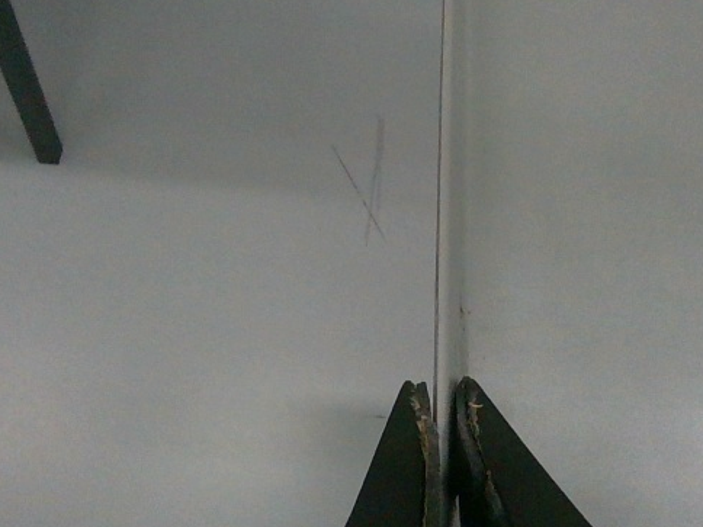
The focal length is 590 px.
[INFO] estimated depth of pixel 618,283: 0.120 m
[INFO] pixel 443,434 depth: 0.094 m
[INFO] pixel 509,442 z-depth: 0.080 m
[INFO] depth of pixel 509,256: 0.120 m
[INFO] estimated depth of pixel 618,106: 0.139 m
